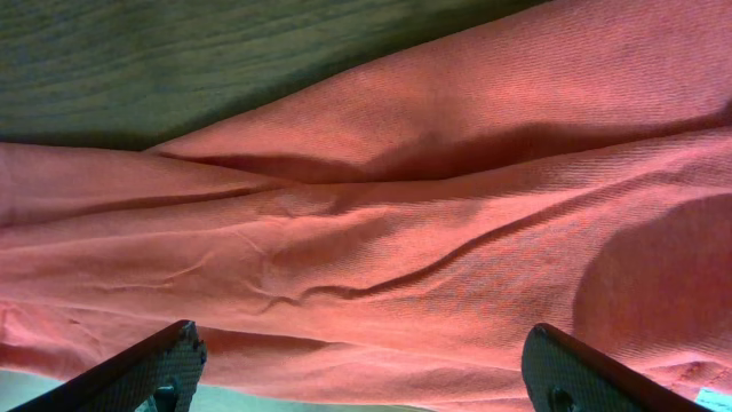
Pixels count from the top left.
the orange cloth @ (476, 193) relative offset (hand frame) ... Right: 3.5 cm / up: 2.7 cm / forward: 3.3 cm
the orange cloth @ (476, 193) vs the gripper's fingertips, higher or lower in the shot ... Higher
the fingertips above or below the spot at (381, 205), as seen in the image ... Below
